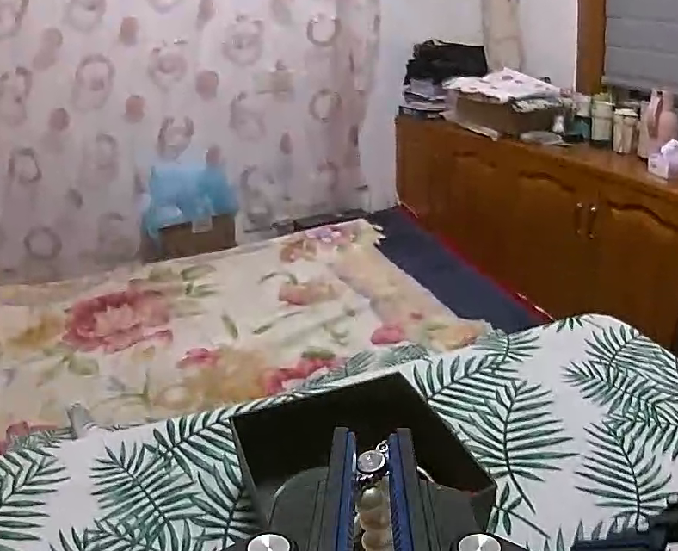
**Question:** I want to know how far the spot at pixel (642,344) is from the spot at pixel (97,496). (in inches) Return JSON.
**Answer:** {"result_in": 20.9}

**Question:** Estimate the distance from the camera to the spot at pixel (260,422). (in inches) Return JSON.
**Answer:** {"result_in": 13.6}

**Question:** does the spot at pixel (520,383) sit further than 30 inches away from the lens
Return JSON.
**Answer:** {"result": false}

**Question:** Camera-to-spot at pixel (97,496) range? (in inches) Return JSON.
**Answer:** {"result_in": 13.4}

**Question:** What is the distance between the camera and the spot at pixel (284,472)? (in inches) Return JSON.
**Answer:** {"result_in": 14.2}

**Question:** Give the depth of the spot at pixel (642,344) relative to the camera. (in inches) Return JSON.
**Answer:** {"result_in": 19.3}

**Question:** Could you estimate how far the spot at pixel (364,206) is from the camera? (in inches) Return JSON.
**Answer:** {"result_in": 96.3}

